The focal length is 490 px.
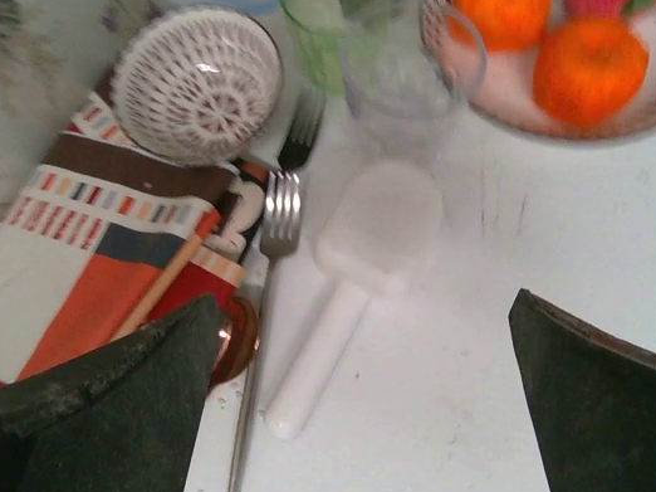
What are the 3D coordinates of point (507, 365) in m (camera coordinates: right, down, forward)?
(0.110, 0.073, 0.300)

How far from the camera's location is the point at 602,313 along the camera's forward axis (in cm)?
30.5

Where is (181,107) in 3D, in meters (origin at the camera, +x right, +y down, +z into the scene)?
(-0.106, -0.101, 0.356)

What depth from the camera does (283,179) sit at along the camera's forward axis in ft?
1.134

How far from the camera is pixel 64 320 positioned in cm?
30.7

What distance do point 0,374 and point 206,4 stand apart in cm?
27.4

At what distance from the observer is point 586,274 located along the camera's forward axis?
31.4 cm

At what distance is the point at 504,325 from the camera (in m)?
0.308

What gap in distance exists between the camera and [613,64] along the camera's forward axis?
0.983 ft

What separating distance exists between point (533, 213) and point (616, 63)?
4.10 inches

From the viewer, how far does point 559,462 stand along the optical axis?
11.2cm

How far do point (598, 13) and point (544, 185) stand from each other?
12.5 centimetres

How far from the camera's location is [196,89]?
0.359 metres

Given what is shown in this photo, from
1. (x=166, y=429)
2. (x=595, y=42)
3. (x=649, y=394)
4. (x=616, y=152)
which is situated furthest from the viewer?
(x=616, y=152)

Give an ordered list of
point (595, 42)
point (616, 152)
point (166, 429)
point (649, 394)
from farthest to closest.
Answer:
point (616, 152)
point (595, 42)
point (166, 429)
point (649, 394)

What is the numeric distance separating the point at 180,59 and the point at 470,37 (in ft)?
0.656

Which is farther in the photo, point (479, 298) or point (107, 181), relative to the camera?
point (107, 181)

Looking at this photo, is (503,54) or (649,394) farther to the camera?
(503,54)

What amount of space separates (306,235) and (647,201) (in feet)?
0.764

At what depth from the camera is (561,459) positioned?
11.2 centimetres

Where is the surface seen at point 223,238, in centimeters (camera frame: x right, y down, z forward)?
(-6.9, -0.5, 32.6)

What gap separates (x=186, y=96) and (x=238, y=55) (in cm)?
4.9

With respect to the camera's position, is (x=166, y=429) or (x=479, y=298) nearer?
(x=166, y=429)
